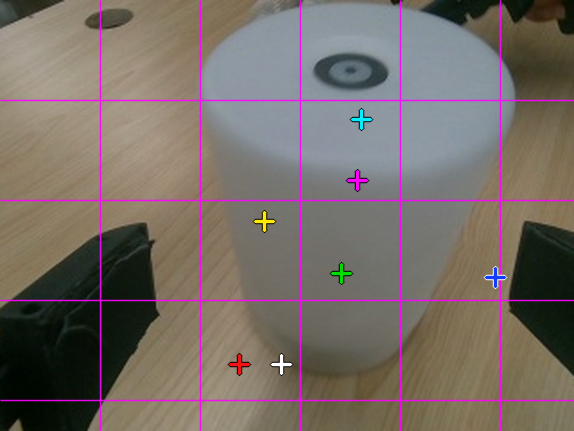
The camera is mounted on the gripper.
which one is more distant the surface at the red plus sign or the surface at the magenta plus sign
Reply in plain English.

It would be the surface at the red plus sign.

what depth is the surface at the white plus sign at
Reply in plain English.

Around 17.4 cm.

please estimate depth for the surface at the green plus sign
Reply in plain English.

The camera is 11.5 cm from the surface at the green plus sign.

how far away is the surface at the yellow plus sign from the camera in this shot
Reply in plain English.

Roughly 10.8 cm.

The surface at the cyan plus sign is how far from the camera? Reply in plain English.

Approximately 9.1 cm.

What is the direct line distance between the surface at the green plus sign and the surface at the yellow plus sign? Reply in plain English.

Somewhere around 2.8 cm.

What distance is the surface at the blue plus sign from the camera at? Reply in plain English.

Approximately 19.8 cm.

